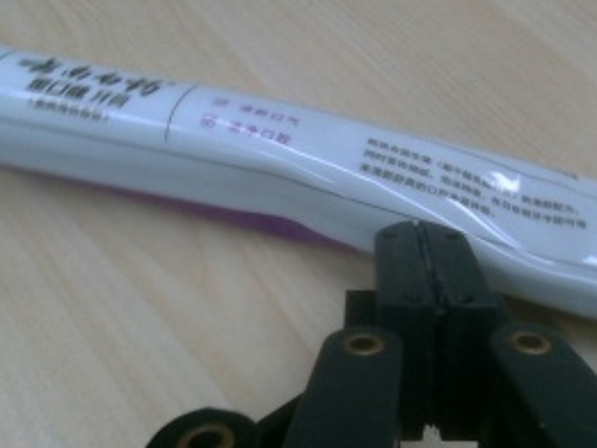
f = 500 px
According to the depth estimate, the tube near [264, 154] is 114 mm from the camera.
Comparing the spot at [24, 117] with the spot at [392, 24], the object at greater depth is the spot at [392, 24].
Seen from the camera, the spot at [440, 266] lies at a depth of 80 mm.
